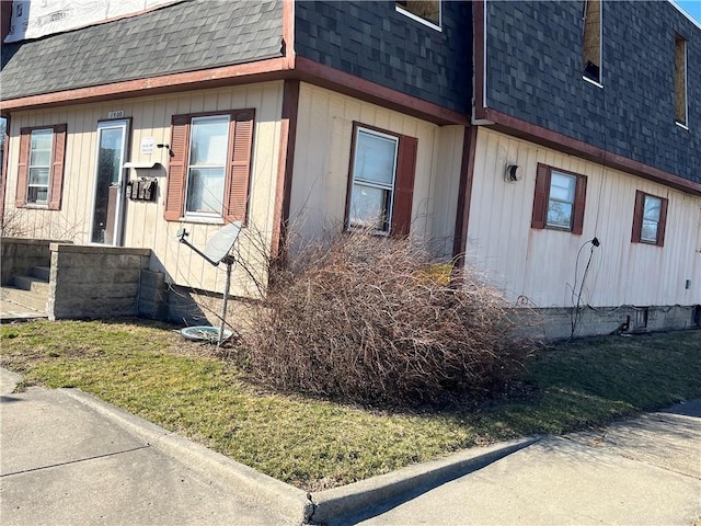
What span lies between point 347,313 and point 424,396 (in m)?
1.19

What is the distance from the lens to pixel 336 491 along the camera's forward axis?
4070 mm

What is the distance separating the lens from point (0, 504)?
12.0 ft

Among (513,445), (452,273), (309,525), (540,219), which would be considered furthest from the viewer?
(540,219)

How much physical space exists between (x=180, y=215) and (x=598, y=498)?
6618mm

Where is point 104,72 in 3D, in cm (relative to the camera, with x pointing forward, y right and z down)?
(985, -381, -295)

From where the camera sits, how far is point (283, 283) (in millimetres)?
6840

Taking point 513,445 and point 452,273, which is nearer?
point 513,445

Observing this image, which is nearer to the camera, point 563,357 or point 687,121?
point 563,357

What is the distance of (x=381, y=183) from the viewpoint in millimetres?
9016

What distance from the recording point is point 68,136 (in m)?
11.0

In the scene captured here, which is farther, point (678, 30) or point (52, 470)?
point (678, 30)

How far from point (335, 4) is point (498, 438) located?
207 inches

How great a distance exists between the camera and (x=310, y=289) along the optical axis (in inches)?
243

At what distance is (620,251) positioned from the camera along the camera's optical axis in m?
12.8

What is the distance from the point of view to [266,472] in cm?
425

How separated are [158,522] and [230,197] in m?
5.30

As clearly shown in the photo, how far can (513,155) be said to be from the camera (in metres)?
10.1

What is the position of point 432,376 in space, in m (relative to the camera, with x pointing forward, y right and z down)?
(5.98, 0.77, 1.07)

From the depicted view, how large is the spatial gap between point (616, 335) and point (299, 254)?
8180 mm

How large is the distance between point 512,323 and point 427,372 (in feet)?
5.13

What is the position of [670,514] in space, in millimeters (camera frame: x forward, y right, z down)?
(4473, 2256, 1770)

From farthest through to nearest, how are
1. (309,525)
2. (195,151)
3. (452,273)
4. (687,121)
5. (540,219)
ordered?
(687,121), (540,219), (195,151), (452,273), (309,525)
